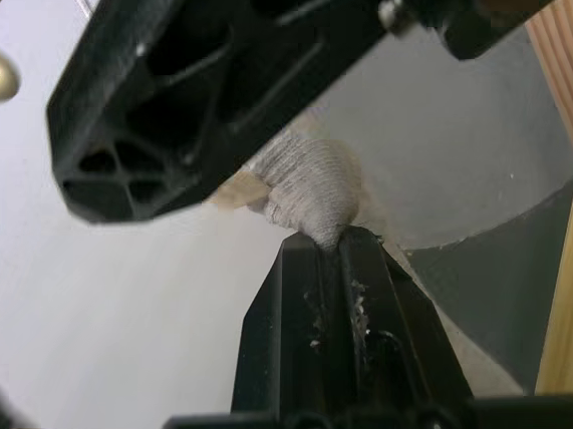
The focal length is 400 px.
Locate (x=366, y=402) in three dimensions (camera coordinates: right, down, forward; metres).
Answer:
(0.013, 0.030, 0.062)

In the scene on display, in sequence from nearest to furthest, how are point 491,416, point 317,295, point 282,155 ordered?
point 491,416, point 317,295, point 282,155

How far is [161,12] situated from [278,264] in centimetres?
5.4

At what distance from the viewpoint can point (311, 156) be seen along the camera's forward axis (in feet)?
0.322

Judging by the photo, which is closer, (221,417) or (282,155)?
(221,417)

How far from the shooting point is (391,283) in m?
0.072

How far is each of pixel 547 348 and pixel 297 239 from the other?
0.201 meters

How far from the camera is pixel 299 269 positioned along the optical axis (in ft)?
0.256

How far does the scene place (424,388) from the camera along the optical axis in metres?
0.061

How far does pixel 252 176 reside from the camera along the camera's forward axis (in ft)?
0.316

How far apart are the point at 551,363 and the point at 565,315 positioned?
2.9 centimetres

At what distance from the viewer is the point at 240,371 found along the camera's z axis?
0.066 m

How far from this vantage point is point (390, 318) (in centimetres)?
6.5

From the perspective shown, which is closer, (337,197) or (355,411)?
(355,411)

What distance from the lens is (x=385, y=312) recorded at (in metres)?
0.066

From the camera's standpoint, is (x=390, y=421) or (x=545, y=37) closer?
(x=390, y=421)

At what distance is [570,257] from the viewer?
0.232 m

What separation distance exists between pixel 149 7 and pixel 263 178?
43 millimetres

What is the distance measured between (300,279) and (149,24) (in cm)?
5.8

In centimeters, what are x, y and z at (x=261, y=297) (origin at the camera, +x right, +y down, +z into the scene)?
(-0.5, 1.6, 7.8)

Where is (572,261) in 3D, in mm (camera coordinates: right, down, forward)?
(173, 28, 230)

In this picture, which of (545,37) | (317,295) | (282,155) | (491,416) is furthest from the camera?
(545,37)
